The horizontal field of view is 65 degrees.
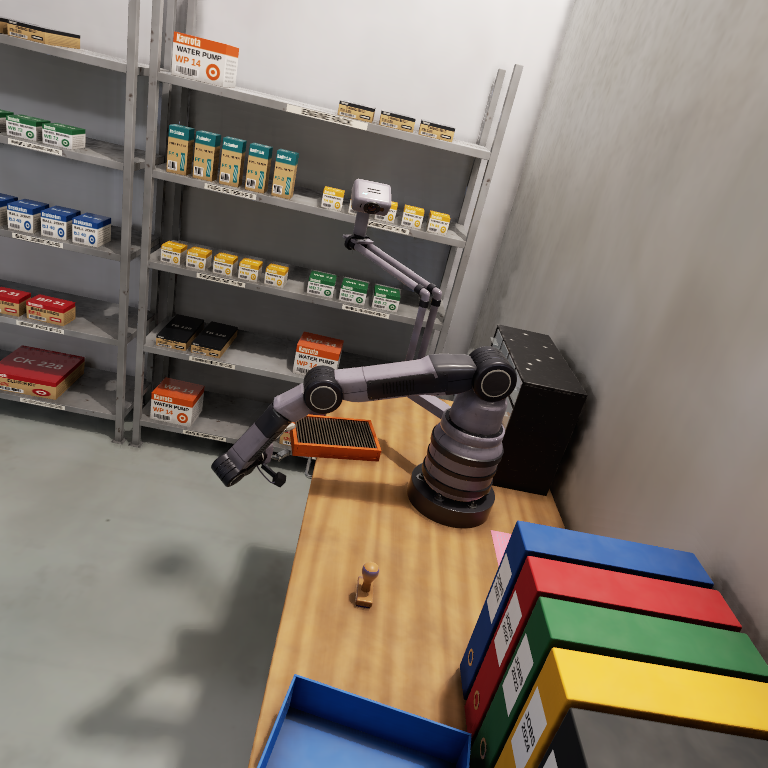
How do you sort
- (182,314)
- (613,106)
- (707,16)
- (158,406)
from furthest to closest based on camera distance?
(182,314), (158,406), (613,106), (707,16)

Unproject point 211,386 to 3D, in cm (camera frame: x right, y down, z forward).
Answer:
(-90.9, 1.3, 316.1)

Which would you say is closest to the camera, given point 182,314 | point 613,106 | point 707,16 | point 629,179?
point 707,16

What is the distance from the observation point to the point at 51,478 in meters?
2.495

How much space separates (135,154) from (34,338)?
118.2cm

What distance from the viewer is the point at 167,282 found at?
2.922m

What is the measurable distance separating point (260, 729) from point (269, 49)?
2.509 m

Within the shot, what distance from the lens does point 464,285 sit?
290.2 cm

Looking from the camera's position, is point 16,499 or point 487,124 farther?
point 487,124

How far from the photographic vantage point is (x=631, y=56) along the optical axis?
1675mm

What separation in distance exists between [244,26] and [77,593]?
225.8 centimetres

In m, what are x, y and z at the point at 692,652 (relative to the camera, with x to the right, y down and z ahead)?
(0.368, 0.321, 0.717)

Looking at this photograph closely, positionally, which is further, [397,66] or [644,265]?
[397,66]

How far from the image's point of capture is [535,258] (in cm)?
219.8

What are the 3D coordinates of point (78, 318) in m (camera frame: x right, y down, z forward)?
(-1.375, -0.295, 2.700)

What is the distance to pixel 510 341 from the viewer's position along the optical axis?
1652 mm

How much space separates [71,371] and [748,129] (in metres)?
2.830

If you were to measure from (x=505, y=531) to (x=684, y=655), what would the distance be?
673 millimetres

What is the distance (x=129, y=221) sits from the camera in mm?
2379

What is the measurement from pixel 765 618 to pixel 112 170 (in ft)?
9.422

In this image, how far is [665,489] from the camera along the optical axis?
3.553 ft

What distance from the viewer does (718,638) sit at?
748mm

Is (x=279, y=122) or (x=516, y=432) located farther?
(x=279, y=122)
